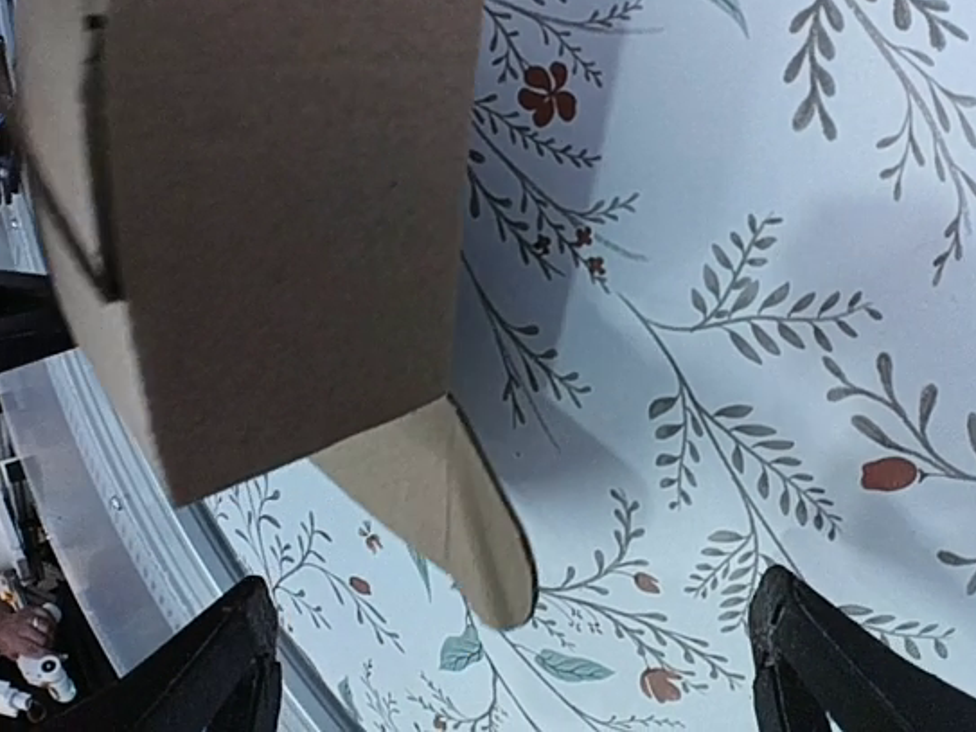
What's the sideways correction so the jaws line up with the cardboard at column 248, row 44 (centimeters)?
2.9 cm to the left
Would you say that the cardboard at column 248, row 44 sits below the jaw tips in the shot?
no
